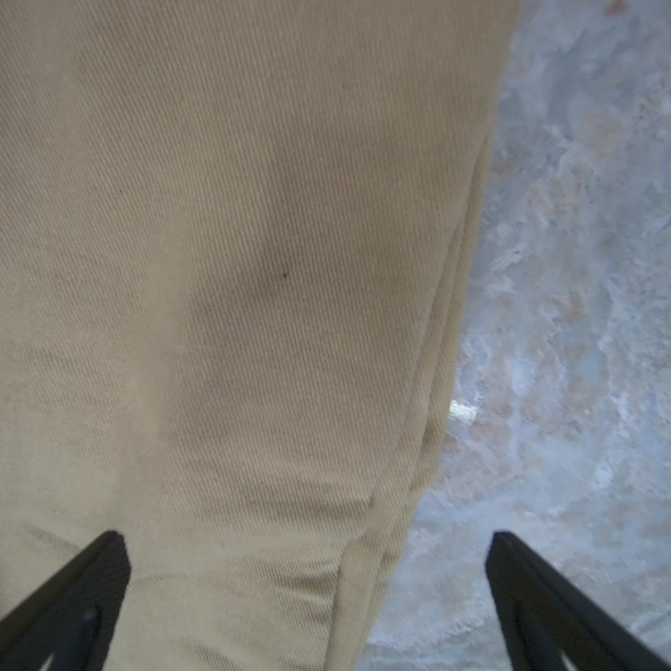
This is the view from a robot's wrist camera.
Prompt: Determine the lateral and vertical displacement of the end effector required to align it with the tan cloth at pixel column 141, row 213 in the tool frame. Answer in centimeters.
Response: Left by 5 centimeters and up by 7 centimeters.

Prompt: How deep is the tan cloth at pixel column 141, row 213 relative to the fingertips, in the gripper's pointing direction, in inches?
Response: 2 inches.

